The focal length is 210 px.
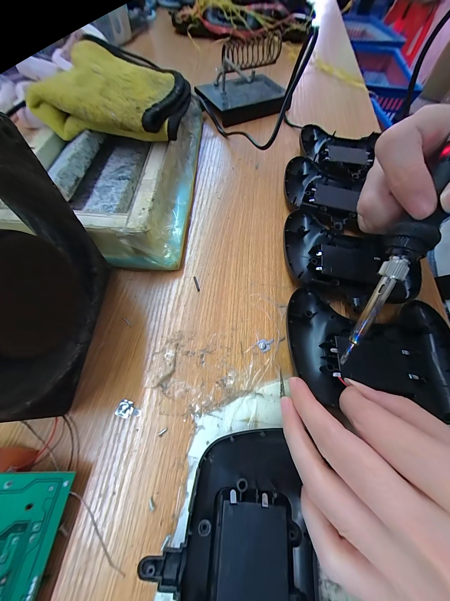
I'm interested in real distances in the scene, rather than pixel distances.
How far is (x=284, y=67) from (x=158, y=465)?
665 mm

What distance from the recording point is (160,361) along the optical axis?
0.532ft

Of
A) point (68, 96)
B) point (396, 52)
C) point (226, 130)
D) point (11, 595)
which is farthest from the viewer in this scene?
point (396, 52)

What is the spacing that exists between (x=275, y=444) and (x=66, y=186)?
0.252m

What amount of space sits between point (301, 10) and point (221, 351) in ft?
2.858

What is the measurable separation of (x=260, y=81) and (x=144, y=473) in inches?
20.41

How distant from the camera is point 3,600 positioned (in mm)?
98

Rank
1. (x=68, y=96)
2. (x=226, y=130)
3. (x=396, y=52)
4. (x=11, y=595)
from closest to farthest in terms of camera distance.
(x=11, y=595)
(x=68, y=96)
(x=226, y=130)
(x=396, y=52)

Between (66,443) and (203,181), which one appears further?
(203,181)

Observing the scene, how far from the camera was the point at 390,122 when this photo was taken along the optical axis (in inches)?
52.05

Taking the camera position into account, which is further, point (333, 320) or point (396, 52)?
point (396, 52)

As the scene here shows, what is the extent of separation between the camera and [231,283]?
195mm

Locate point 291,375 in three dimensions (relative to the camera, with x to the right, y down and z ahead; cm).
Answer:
(5.1, 5.7, 16.1)

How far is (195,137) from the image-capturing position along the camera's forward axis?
0.275 m

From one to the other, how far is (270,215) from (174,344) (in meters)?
0.172

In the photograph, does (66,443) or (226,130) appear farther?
(226,130)

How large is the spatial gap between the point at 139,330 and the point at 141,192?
0.120 meters

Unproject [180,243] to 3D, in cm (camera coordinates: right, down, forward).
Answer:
(-4.2, -5.3, 19.8)

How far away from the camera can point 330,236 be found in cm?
20.8

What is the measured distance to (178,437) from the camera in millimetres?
141

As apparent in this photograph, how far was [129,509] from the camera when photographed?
0.409 ft

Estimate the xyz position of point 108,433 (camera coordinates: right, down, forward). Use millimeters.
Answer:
(-78, 88, 140)

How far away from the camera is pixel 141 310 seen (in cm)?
17.9
